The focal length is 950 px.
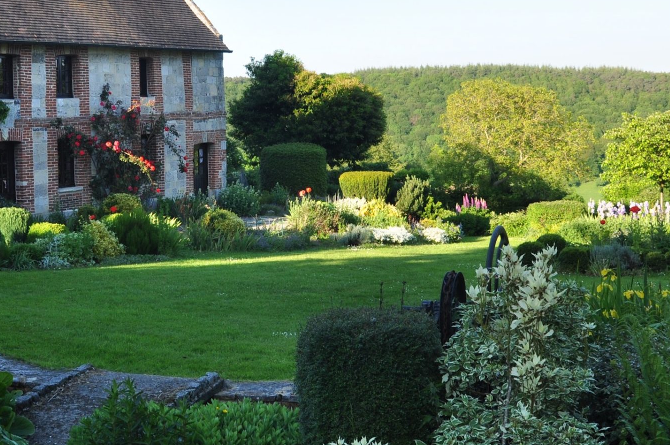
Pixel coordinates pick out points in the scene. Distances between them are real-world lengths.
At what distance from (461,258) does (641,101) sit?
43.8 meters

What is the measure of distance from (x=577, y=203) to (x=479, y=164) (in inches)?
265

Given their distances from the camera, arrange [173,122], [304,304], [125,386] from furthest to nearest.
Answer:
[173,122] > [304,304] > [125,386]

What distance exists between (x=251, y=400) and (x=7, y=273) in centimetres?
920

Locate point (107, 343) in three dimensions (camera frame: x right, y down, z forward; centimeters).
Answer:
(-197, 105, 811)

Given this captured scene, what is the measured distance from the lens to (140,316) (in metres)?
9.91

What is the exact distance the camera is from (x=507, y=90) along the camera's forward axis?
4469 cm

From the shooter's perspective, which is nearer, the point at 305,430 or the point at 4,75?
the point at 305,430

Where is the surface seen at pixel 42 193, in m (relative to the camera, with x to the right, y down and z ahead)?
(-6.75, -0.67, 21.31)

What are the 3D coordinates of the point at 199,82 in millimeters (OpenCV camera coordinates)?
(-3783, -3899, 25989)

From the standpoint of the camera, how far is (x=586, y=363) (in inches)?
160

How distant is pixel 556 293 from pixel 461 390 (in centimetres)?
60

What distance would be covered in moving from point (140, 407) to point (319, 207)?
16619 mm

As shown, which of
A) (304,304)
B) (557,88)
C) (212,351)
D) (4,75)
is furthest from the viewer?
(557,88)

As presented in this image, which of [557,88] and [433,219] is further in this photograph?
[557,88]

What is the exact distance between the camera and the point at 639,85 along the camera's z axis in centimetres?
6047

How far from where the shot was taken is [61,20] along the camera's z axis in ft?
71.5

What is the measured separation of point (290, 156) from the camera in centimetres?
2828

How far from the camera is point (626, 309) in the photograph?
16.5 feet

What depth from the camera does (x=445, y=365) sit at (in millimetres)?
3946

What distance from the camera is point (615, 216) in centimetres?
1766

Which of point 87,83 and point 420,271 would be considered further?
point 87,83

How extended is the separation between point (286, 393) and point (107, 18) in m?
19.4
